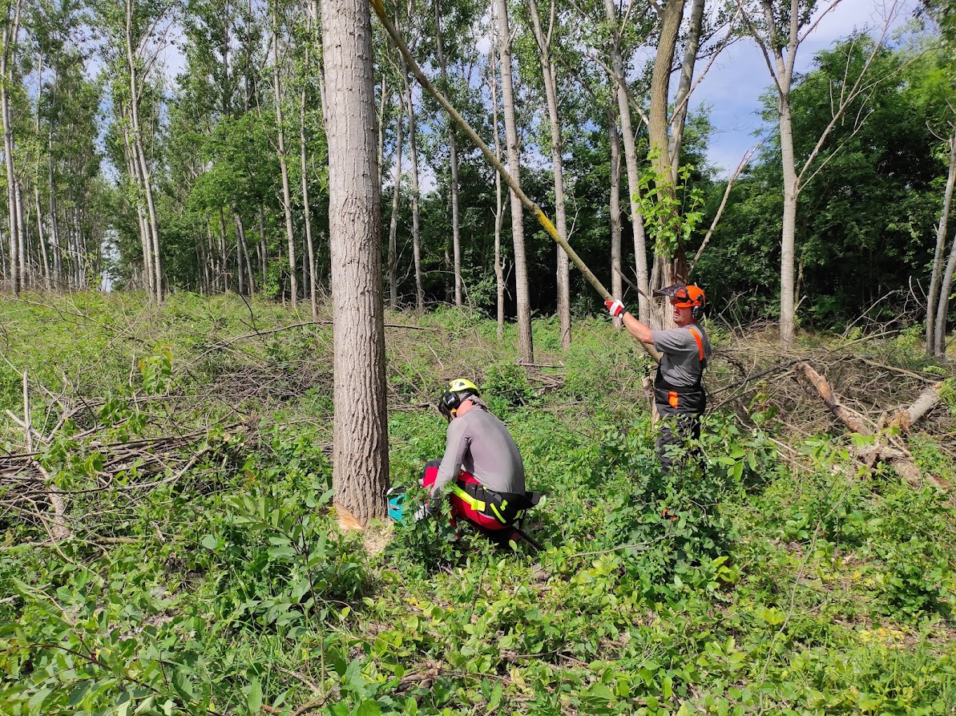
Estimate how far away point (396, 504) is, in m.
4.094
